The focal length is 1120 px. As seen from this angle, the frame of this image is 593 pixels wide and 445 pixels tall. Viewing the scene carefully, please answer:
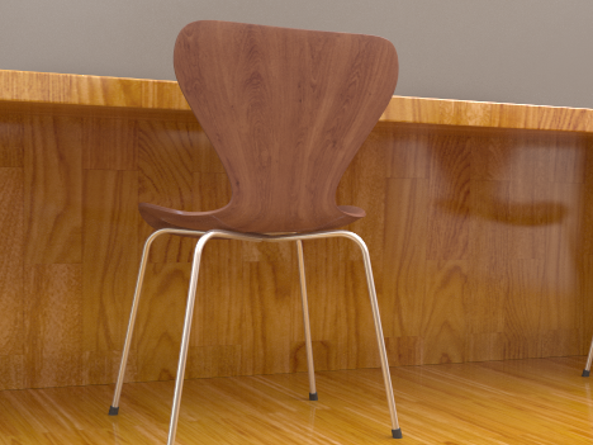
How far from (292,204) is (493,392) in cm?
76

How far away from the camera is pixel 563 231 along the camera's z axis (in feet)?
9.37

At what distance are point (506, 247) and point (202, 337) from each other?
81cm

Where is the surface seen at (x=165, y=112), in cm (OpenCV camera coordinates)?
(-23, -20, 206)

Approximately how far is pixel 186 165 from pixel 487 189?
77cm

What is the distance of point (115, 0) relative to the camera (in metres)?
2.44

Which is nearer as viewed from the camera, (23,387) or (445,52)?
(23,387)

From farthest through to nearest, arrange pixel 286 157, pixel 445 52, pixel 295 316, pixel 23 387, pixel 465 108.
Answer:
pixel 445 52 > pixel 295 316 > pixel 23 387 > pixel 465 108 > pixel 286 157

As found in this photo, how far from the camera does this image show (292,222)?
189 centimetres

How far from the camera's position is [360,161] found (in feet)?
8.61

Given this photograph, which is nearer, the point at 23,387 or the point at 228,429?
the point at 228,429

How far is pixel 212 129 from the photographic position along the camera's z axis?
1.80m

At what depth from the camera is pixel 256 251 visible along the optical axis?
253 centimetres

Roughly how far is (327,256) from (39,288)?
647 millimetres

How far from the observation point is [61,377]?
2.38m

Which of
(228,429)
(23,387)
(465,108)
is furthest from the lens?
(23,387)

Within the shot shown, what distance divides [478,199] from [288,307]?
0.56 meters

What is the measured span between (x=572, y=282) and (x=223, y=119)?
4.56 feet

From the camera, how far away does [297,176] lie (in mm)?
1870

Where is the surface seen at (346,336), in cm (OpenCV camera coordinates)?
(12, 27, 263)

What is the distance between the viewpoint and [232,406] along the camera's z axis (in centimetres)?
219

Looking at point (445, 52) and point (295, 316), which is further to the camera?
point (445, 52)

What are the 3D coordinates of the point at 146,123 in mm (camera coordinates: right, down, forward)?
(-314, -207, 2424)
